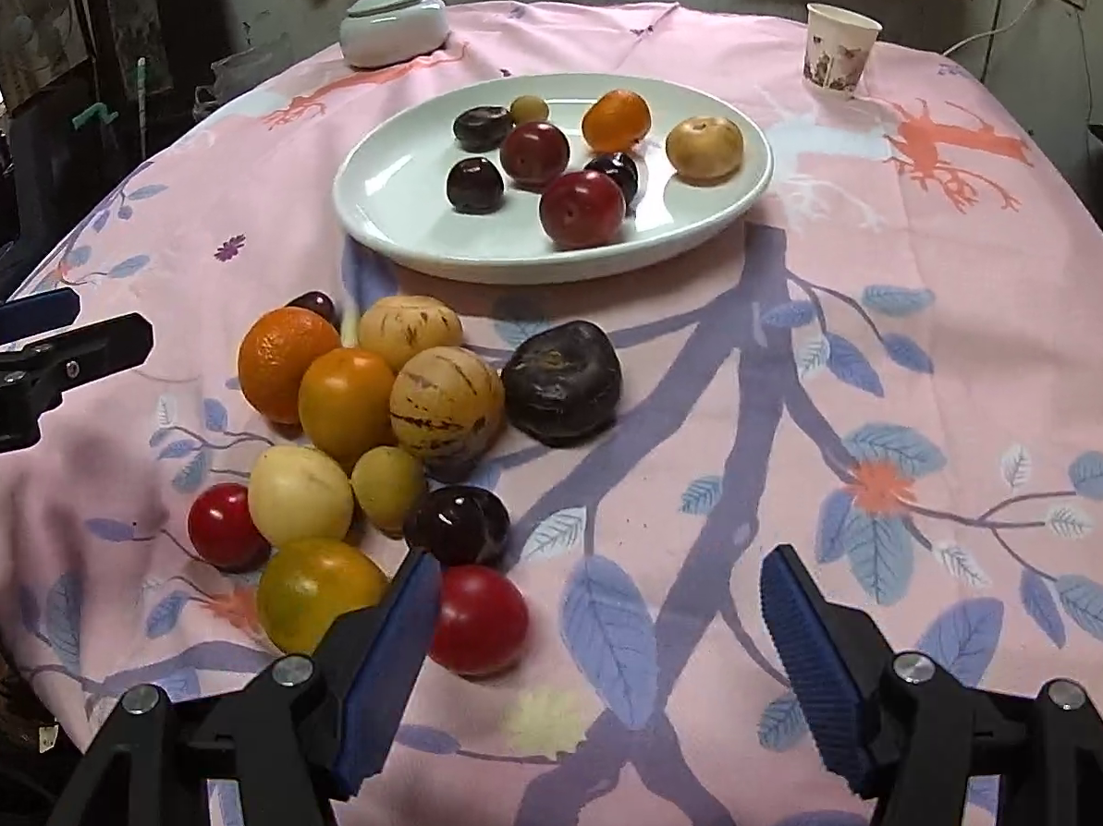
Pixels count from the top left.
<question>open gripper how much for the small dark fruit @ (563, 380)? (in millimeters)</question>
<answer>Best guess: 44 mm.</answer>
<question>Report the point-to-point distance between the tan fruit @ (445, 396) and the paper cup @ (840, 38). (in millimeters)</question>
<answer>Close to 471 mm.</answer>
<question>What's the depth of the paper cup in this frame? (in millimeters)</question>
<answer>Maybe 394 mm.</answer>
